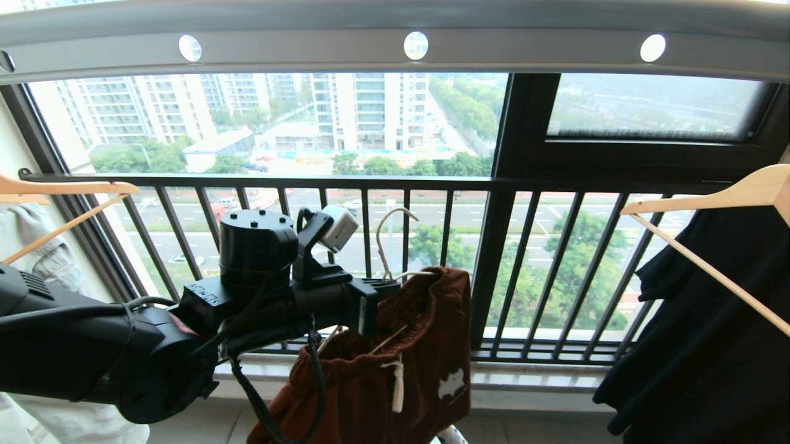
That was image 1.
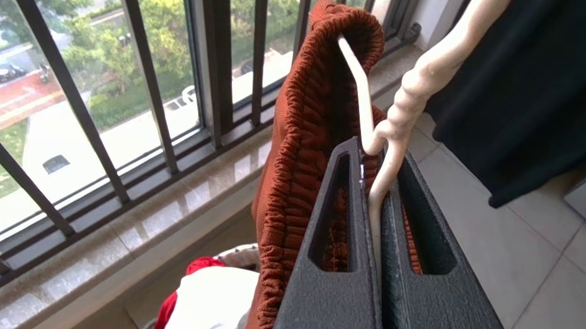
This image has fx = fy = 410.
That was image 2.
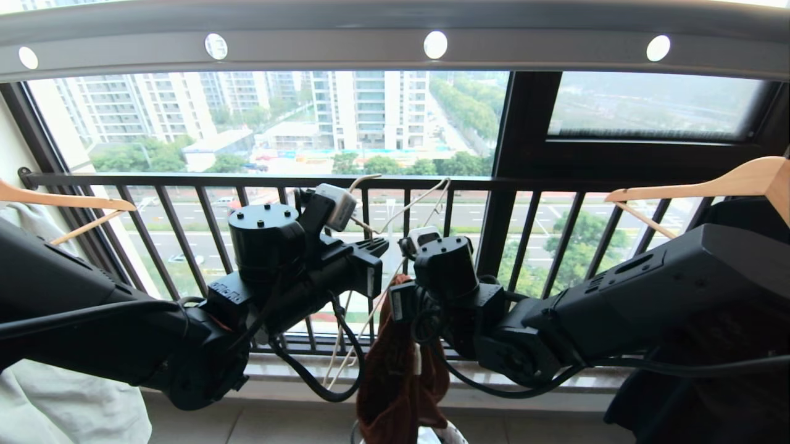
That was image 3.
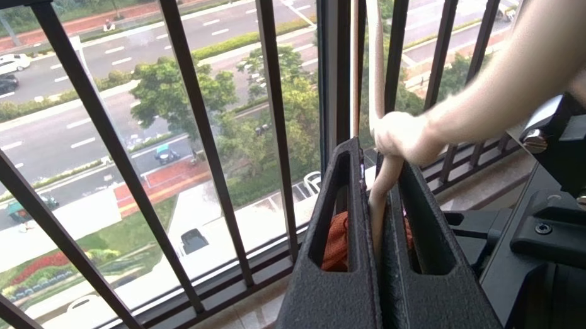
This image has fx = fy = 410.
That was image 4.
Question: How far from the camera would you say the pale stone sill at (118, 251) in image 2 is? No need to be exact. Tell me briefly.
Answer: The pale stone sill at (118, 251) in image 2 sits about 83 cm away.

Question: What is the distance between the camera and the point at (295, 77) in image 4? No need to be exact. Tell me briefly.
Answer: Roughly 67 cm from the viewpoint.

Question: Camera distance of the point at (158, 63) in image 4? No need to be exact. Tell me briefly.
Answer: Close to 54 cm.

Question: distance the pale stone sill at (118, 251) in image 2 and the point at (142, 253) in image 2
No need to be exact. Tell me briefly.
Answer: About 5 cm apart.

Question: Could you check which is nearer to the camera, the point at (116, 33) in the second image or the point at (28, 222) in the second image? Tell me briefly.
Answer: Closer: the point at (116, 33) in the second image

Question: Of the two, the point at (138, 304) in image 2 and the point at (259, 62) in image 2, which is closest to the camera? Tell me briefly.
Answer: Pretty sure it's the point at (259, 62) in image 2.

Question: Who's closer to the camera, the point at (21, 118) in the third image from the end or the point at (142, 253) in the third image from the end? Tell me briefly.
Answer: The point at (21, 118) in the third image from the end, I think.

